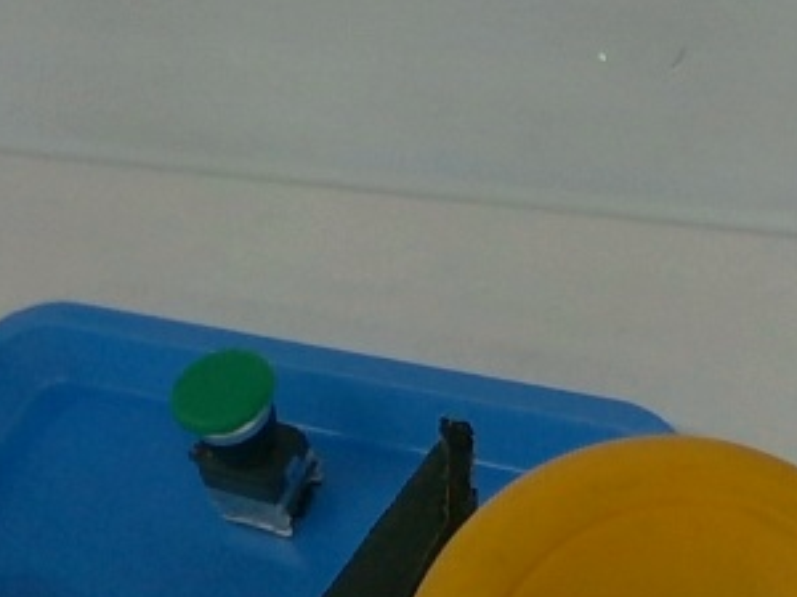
Query: How far off is the green button from whoever took this picture in inches?
Result: 15.0 in
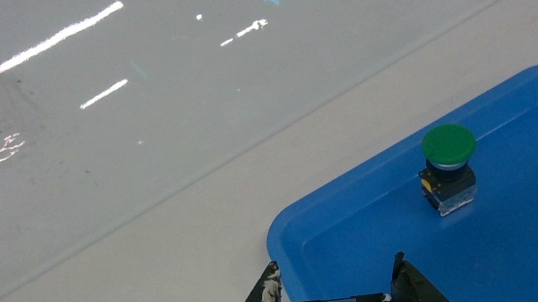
Query: How far off is the green button from whoever took this picture in inches?
Result: 11.2 in
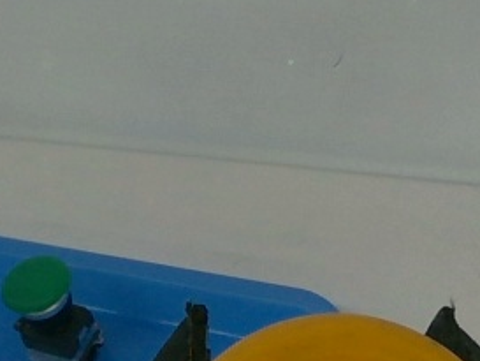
Query: How far off is the green button from whoever took this picture in inches?
Result: 14.9 in
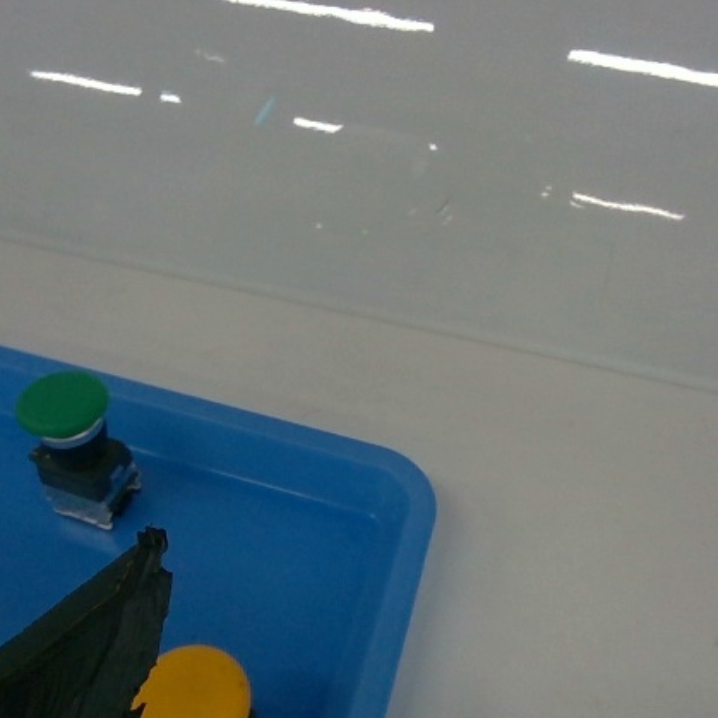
Query: How far off is the green button at pixel (60, 405) from whoever took this picture in inches?
Result: 11.5 in
